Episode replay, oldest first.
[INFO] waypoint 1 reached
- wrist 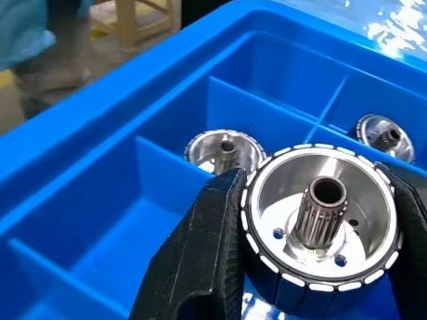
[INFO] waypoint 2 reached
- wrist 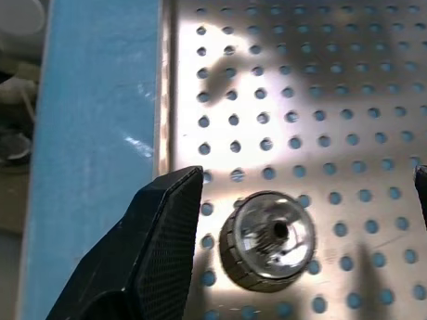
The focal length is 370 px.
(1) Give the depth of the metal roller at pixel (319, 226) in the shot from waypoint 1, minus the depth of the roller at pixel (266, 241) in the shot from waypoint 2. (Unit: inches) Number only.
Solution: -2.2
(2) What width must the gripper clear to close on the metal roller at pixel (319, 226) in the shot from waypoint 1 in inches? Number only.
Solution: 1.3
